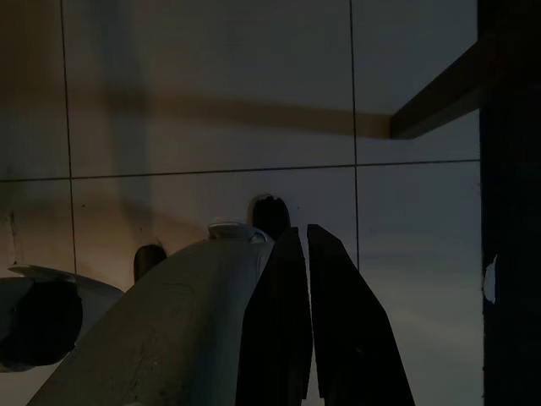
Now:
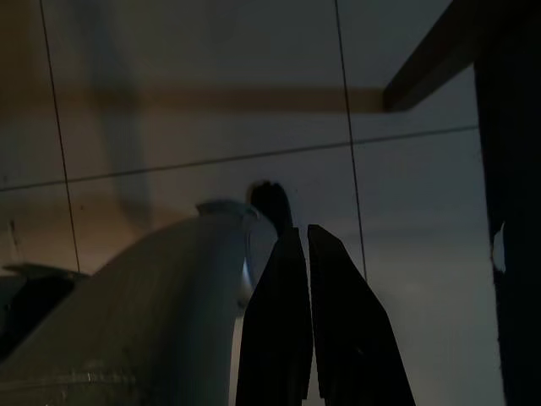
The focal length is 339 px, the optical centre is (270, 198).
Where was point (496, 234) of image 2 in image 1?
[488, 266]
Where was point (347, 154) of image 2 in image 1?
[351, 175]
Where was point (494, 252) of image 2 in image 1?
[485, 283]
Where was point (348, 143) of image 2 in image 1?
[352, 165]
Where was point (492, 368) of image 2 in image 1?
[475, 396]
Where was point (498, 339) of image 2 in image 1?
[482, 368]
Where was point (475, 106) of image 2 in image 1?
[477, 140]
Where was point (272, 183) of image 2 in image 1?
[275, 197]
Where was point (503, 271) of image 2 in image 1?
[493, 302]
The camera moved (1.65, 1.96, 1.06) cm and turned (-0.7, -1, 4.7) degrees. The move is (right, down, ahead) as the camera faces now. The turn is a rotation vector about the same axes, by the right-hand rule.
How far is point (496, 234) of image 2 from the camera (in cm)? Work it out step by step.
Match in image 1: (488, 266)
Lens distortion: small
Without the rotation = (488, 266) rotated by (0.7, 1, -4.7) degrees = (501, 244)
Parallax in y = 244 - 234 = 10 px
Pixels from centre = 244 - 198 = 46 px
Depth = (focal length * move down - pixels from centre * move ahead) / parallax = (339 * 1.96 - 46 * 1.06) / 10 = (664.44 - 48.76) / 10 = 615.68 / 10 = 61.6 cm
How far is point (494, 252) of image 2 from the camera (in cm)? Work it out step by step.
Match in image 1: (485, 283)
Lens distortion: small
Without the rotation = (485, 283) rotated by (0.7, 1, -4.7) degrees = (499, 261)
Parallax in y = 261 - 252 = 9 px, too small to triangulate
Depth by eye ≈ 61.9 cm
